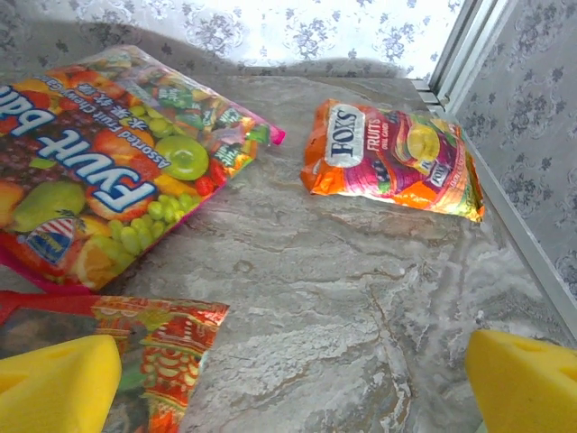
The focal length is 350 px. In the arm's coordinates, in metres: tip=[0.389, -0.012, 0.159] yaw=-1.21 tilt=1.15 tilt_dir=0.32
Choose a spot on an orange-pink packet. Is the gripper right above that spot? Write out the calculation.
Orange-pink packet: at (397, 158)
Going straight down, the gripper lands: below the picture
Gap right in the picture ≈ 0.106 m
Gap up in the picture ≈ 0.208 m
Picture right, in the arm's axes = (cos(yaw), sin(yaw)) = (cos(-1.21), sin(-1.21)) = (0.353, -0.936)
Picture up, in the arm's axes = (-sin(yaw), cos(yaw)) = (0.936, 0.353)
Move = gap right × picture right + gap up × picture up = 0.106 × (0.353, -0.936) + 0.208 × (0.936, 0.353) = (0.232, -0.026) m
New position = tip + move = (0.389, -0.012) + (0.232, -0.026) = (0.621, -0.038) m
Length of the move = √(0.232² + (-0.026)²) = 0.233 m
Lined up (within 0.02 m)? 0.233 ≥ 0.02, so no
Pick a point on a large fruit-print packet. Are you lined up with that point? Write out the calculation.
Large fruit-print packet: at (108, 171)
Going straight down, the gripper lands: below the picture
Gap right in the picture ≈ -0.121 m
Gap up in the picture ≈ 0.155 m
Picture right, in the arm's axes = (cos(yaw), sin(yaw)) = (cos(-1.21), sin(-1.21)) = (0.353, -0.936)
Picture up, in the arm's axes = (-sin(yaw), cos(yaw)) = (0.936, 0.353)
Move = gap right × picture right + gap up × picture up = -0.121 × (0.353, -0.936) + 0.155 × (0.936, 0.353) = (0.102, 0.168) m
New position = tip + move = (0.389, -0.012) + (0.102, 0.168) = (0.491, 0.156) m
Length of the move = √(0.102² + 0.168²) = 0.197 m
Lined up (within 0.02 m)? 0.197 ≥ 0.02, so no
